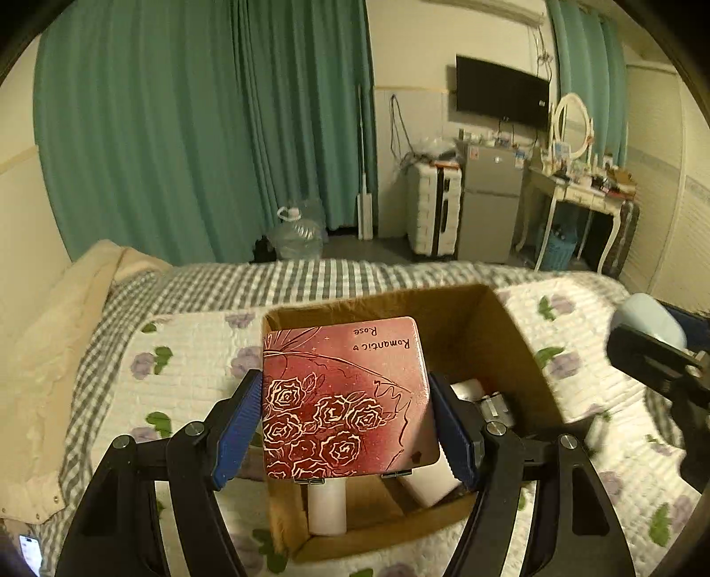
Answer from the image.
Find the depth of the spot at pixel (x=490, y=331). I'd estimate 252 millimetres.
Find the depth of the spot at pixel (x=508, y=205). I'd estimate 1439 millimetres.
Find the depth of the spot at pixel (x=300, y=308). I'd estimate 224 millimetres.
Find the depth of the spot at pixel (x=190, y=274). I'd estimate 461 millimetres.
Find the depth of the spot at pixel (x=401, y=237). I'd estimate 2094 millimetres.
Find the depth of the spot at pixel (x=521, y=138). I'd estimate 1408 millimetres.
